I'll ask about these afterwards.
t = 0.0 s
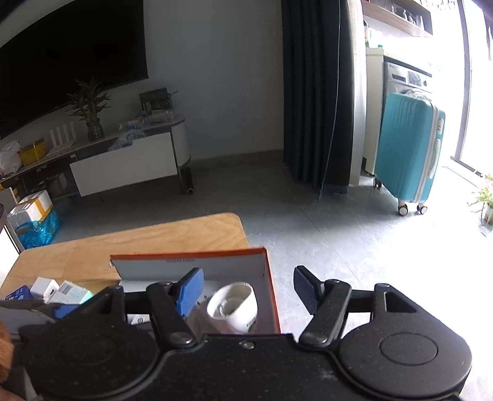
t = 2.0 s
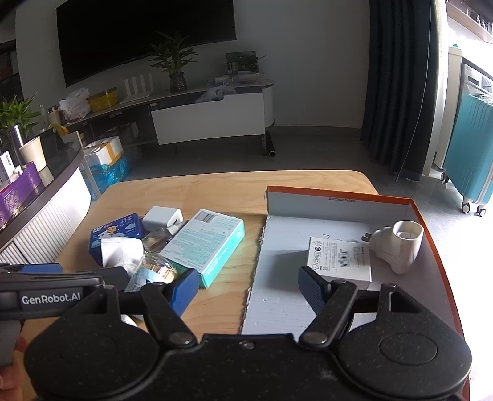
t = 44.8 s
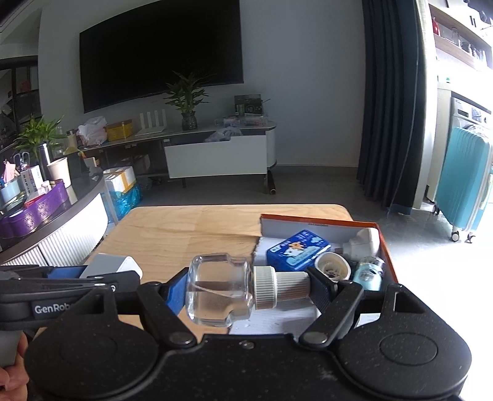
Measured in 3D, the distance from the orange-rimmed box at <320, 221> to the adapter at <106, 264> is 330mm.
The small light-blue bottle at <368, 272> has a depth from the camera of 271mm.
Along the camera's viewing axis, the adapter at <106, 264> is 173mm out.
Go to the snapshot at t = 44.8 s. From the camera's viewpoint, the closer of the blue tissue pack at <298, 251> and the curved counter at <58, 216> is the blue tissue pack.
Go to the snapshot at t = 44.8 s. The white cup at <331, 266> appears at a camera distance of 289mm.
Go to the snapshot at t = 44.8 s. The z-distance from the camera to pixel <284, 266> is 286mm.
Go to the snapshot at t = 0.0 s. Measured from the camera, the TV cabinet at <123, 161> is 960mm away.
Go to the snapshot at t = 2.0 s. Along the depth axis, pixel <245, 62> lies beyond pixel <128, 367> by 1081mm.
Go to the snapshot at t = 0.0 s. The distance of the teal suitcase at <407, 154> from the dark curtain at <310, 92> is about 544mm.
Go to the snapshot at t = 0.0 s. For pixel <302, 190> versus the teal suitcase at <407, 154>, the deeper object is pixel <302, 190>.
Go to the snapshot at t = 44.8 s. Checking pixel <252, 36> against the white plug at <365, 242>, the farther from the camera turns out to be pixel <252, 36>.
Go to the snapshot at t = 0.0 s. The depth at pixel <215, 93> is 1237mm.
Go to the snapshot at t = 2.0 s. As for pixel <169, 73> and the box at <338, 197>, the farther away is pixel <169, 73>.
